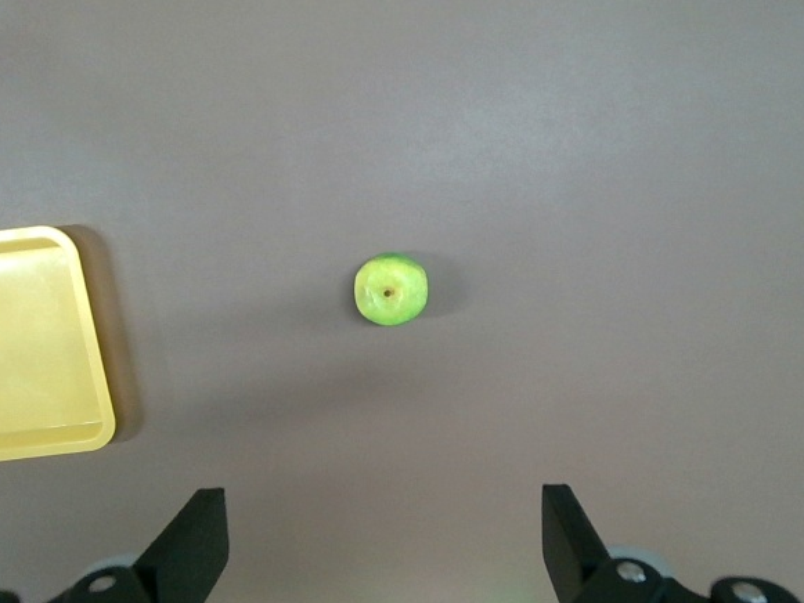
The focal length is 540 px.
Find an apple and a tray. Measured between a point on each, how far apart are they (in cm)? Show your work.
Apple: at (390, 281), depth ≈ 54.9 cm
Tray: at (43, 403), depth ≈ 64.1 cm
Difference in the image plane ≈ 44.9 cm
Depth difference = 64.1 − 54.9 = 9.2 cm
Distance = √(difference in the image plane² + depth difference²) = √(44.9² + 9.2²) = 45.8 cm
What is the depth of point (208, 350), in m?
0.63
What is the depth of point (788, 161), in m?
0.59
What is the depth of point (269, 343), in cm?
63.0
